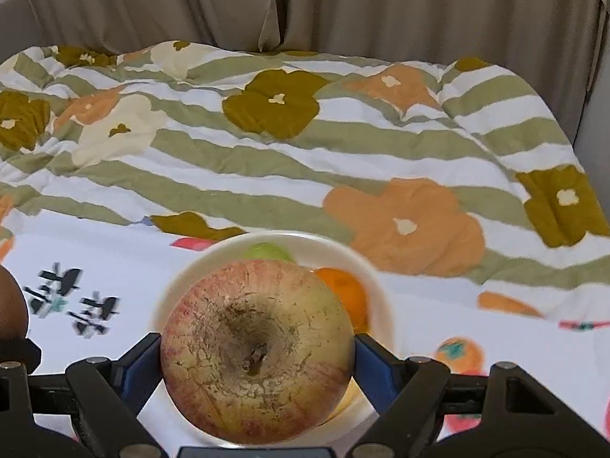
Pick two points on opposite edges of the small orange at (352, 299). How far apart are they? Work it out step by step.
True span ≈ 5.3 cm
Opposite edges: (330, 267), (368, 322)
Span in the image = √((368 - 330)² + (322 - 267)²) = 67 px
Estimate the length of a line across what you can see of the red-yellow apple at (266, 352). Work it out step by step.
True span ≈ 6.1 cm
Opposite edges: (161, 352), (353, 352)
Span in the image = 353 - 161 = 192 px
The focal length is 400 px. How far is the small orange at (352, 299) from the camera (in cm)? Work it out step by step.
Distance = focal length × true span / span in the image = 400 × 5.3 / 67 = 31.6 cm
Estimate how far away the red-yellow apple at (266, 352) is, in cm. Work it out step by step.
Distance = focal length × true span / span in the image = 400 × 6.1 / 192 = 12.7 cm
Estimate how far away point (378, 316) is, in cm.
30.8
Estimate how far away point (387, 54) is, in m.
1.132
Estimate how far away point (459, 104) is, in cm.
88.0
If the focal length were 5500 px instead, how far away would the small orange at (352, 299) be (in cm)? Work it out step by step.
Distance = focal length × true span / span in the image = 5500 × 5.3 / 67 = 435.1 cm
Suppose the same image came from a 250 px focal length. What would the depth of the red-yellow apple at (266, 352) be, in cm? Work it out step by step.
Distance = focal length × true span / span in the image = 250 × 6.1 / 192 = 7.9 cm
